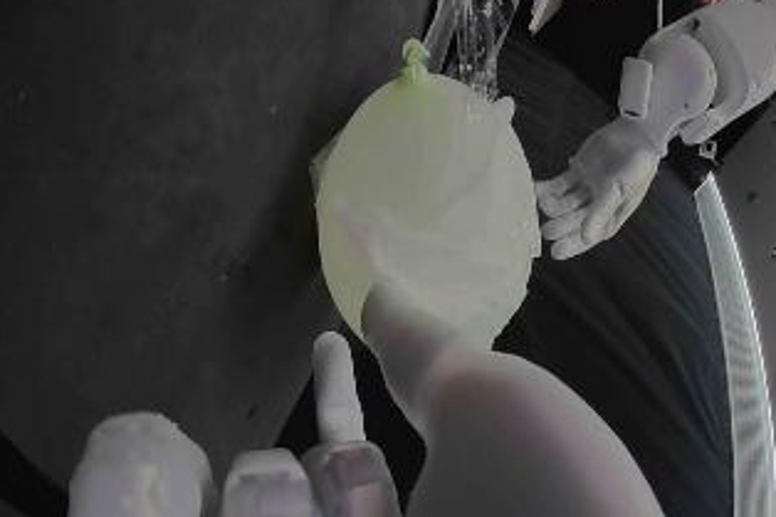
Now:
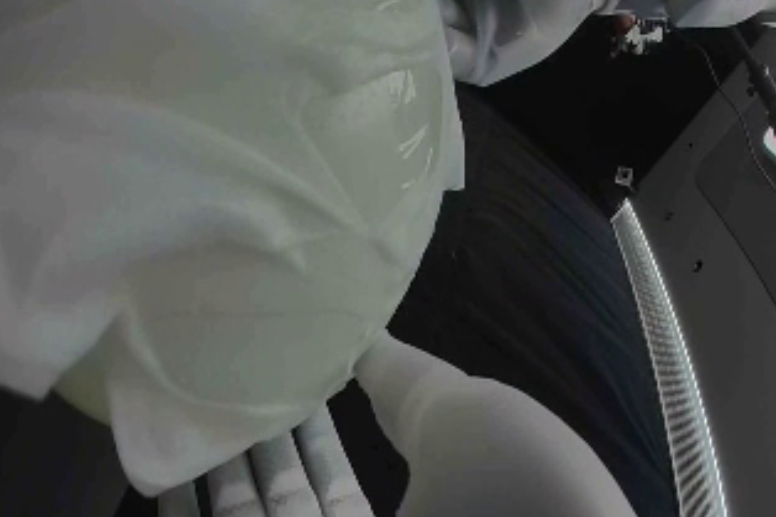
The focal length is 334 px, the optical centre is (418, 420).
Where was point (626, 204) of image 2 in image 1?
[710, 177]
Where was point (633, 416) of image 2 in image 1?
[698, 395]
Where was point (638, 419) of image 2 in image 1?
[703, 399]
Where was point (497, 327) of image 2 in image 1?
[572, 297]
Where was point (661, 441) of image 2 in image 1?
[724, 425]
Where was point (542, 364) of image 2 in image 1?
[612, 335]
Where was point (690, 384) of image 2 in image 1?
[758, 370]
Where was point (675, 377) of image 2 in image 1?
[745, 361]
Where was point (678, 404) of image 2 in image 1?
[745, 389]
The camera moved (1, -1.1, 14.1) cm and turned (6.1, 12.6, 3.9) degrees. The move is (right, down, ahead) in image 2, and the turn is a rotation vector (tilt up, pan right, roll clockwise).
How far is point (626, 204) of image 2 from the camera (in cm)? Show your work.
In image 1: (710, 177)
Lens distortion: too large to triangulate
Depth by eye ≈ 223.8 cm
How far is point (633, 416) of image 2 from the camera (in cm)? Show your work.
In image 1: (698, 395)
Lens distortion: too large to triangulate
Depth by eye ≈ 129.3 cm
